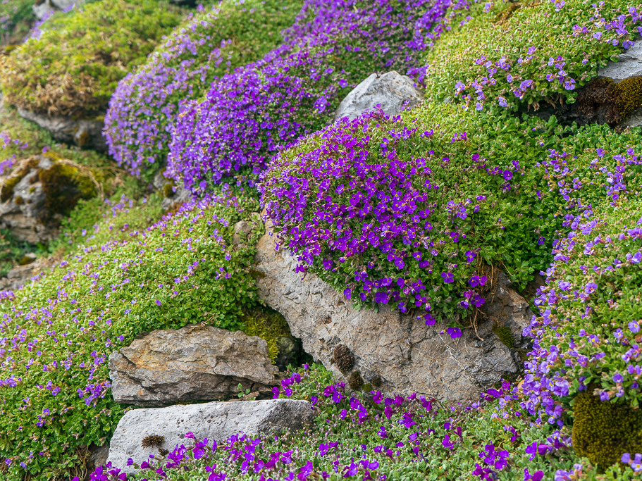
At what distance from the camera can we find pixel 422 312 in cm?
437

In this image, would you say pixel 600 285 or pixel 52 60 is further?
pixel 52 60

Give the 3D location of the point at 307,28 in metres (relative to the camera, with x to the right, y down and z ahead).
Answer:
(-0.24, -3.73, 8.04)

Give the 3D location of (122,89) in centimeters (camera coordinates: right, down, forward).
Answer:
(-367, -279, 839)

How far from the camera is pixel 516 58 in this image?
16.8 feet

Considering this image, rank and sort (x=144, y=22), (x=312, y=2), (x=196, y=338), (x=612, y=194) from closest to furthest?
(x=612, y=194), (x=196, y=338), (x=312, y=2), (x=144, y=22)

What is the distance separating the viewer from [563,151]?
15.7ft

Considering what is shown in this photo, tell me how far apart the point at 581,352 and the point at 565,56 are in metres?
3.21

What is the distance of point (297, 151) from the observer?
16.3ft

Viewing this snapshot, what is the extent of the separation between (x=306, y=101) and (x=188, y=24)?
4.23m

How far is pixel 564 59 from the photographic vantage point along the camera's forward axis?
15.8 feet

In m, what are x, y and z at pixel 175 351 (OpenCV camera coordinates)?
(-1.58, 1.20, 4.91)

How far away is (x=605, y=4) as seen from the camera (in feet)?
16.4

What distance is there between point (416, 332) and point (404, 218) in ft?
3.70

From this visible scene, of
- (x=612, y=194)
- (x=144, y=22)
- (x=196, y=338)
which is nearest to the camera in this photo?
(x=612, y=194)

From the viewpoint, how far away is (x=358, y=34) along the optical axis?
7.05 m

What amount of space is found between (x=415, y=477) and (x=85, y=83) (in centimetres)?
965

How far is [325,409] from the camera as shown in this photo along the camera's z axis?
462cm

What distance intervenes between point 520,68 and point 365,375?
370cm

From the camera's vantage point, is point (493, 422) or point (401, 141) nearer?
point (493, 422)

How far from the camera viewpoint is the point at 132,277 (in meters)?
5.62

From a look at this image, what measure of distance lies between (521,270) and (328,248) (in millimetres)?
1797
